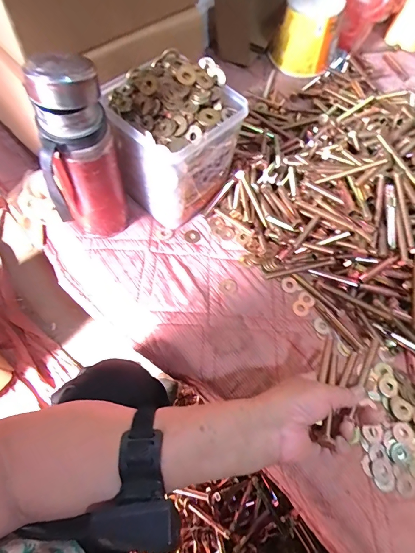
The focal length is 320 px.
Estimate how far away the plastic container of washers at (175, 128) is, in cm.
47.8
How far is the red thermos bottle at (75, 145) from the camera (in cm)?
41.1
